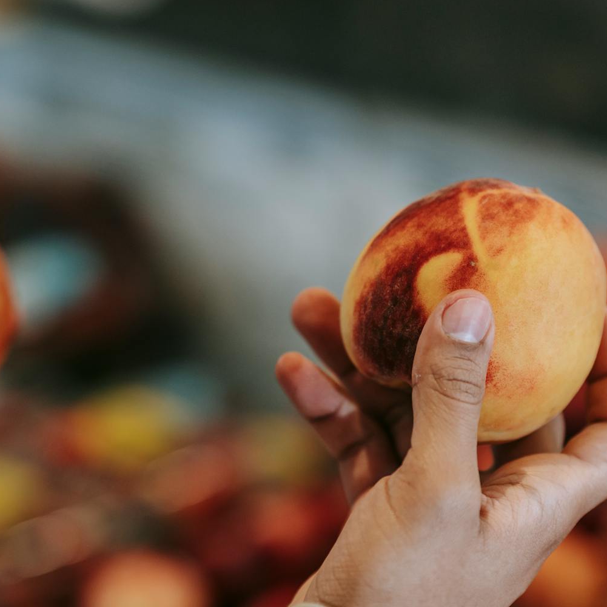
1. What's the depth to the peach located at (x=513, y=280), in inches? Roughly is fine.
The depth is 15 inches.
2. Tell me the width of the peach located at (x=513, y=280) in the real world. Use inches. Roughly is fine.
Around 3 inches across.
